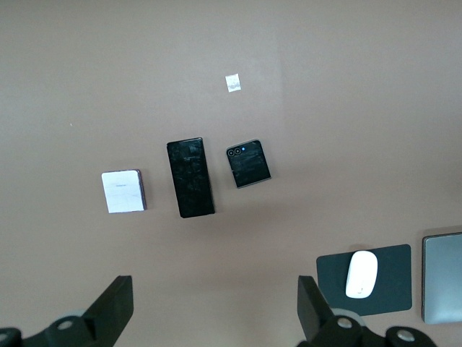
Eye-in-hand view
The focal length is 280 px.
Give me the fingertip distance to the small black phone near [246, 157].

around 40.8 cm

Give me the fingertip distance to the long slim black phone near [186, 155].

around 41.1 cm

